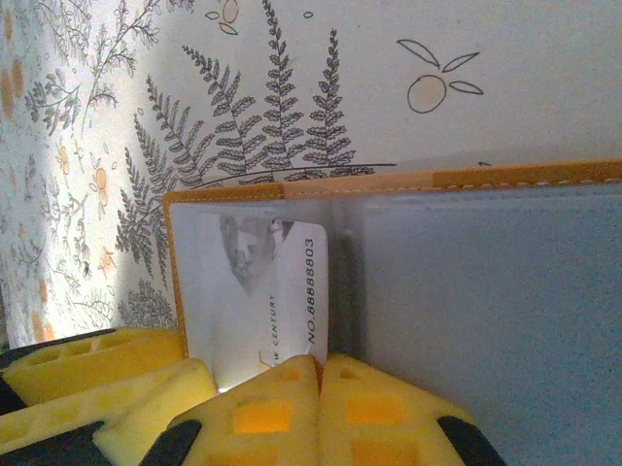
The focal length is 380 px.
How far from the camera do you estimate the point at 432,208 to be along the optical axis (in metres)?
0.08

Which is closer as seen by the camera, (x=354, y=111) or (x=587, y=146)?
(x=587, y=146)

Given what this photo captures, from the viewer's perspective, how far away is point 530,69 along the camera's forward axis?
0.219ft

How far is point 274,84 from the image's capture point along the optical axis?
0.354ft

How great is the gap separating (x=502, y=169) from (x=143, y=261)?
6.27 inches

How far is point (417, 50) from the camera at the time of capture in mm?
80

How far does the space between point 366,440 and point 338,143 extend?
67 mm

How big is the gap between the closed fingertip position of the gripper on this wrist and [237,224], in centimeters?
4.5

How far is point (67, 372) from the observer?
5.20 inches

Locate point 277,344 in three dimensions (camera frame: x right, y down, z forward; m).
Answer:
(-0.010, 0.029, 0.100)

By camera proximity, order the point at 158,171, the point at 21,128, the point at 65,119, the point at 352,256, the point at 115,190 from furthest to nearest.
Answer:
the point at 21,128, the point at 65,119, the point at 115,190, the point at 158,171, the point at 352,256

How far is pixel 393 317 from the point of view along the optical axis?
0.09 metres

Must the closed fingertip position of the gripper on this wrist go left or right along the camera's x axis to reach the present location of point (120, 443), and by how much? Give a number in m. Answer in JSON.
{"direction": "left", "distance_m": 0.049}

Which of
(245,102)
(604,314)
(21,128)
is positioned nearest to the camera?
(604,314)

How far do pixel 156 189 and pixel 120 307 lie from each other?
8.2 centimetres

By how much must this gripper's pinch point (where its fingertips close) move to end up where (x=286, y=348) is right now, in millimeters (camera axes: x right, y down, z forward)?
(-8, -6, 5)

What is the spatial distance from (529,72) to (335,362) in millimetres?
69

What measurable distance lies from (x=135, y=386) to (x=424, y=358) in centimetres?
8.4

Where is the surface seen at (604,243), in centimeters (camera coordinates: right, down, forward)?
(4.6, 0.2, 5.9)

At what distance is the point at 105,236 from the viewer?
0.670ft

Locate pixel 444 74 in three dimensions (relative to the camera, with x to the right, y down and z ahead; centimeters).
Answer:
(2.7, -3.2, 7.7)

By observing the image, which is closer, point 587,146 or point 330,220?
point 587,146

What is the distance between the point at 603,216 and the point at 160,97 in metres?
0.15

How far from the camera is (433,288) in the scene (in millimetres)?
77

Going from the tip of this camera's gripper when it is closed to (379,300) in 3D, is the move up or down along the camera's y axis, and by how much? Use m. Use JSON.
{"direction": "up", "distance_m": 0.020}

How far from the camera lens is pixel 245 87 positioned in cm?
11.6

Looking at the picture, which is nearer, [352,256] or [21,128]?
[352,256]
